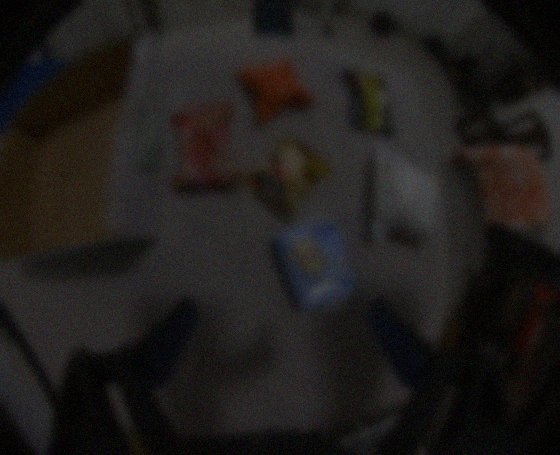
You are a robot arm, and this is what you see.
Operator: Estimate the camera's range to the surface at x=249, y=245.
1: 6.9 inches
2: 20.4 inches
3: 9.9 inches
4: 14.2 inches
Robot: 3
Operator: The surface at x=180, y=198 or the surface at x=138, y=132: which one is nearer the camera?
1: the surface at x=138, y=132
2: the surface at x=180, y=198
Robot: 1
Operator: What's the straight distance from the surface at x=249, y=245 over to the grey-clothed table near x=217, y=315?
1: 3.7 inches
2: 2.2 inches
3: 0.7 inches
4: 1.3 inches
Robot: 1
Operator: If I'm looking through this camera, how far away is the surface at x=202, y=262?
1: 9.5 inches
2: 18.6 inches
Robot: 1
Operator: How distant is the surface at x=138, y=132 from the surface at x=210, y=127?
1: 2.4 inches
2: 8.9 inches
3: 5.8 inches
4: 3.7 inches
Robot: 4
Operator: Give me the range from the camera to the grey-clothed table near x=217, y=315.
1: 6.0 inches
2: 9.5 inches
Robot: 2
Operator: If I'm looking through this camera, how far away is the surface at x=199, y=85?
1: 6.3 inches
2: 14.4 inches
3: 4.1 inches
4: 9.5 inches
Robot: 4
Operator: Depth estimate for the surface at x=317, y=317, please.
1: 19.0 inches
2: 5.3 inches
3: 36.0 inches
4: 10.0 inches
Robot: 4
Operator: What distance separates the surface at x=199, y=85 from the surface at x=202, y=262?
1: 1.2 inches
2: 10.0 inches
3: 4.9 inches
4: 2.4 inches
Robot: 2
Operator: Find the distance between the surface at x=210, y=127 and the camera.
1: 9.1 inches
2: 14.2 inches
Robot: 1
